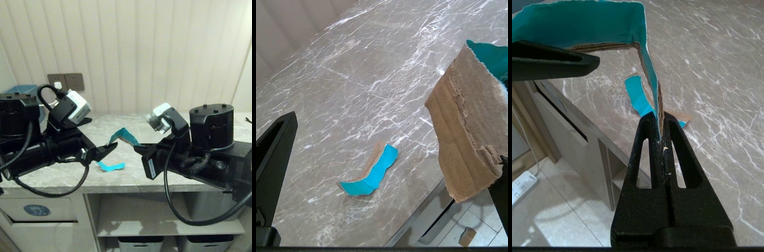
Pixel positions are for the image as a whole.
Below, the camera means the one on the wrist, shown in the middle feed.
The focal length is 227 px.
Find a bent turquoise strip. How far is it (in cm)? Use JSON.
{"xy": [373, 172], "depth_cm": 34.2}
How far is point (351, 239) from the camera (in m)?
0.302
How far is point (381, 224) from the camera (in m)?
0.300
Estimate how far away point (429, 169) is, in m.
0.321
